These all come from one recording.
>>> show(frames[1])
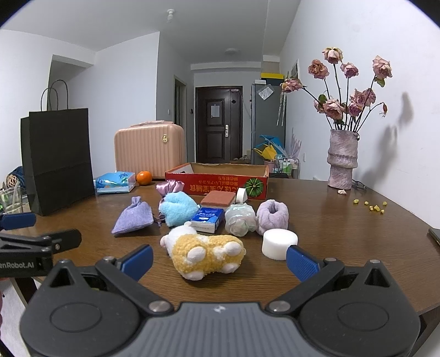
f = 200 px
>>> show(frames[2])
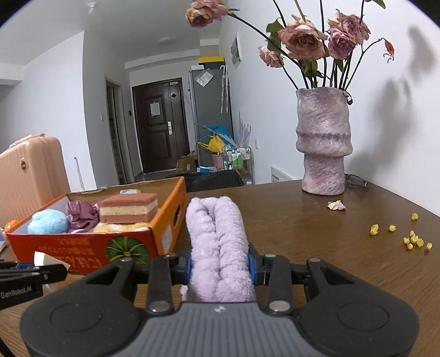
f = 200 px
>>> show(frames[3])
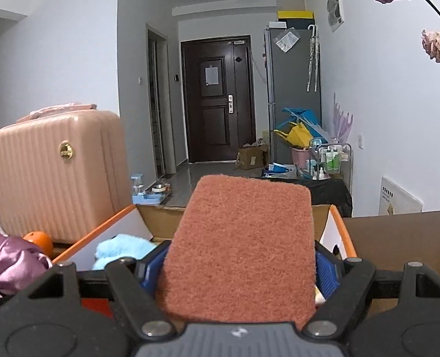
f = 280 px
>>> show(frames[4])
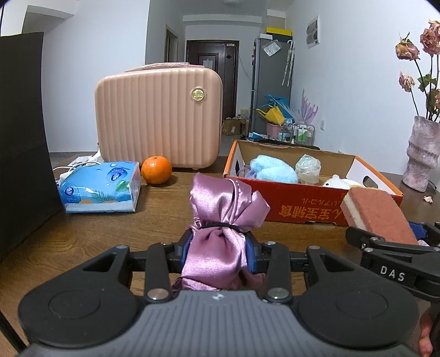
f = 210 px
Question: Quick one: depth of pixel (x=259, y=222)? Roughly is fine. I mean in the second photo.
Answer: Approximately 13 inches.

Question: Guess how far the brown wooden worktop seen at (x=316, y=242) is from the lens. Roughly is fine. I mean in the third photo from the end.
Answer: Approximately 10 inches.

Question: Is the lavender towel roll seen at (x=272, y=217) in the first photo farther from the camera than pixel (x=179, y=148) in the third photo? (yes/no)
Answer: No.

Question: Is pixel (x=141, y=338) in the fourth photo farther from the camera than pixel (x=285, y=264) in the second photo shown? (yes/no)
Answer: No.

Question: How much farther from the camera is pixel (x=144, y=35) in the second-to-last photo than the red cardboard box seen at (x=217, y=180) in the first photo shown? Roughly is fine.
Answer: 95 inches.

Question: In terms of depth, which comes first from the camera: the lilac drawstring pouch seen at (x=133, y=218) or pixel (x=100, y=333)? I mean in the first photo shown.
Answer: Pixel (x=100, y=333).

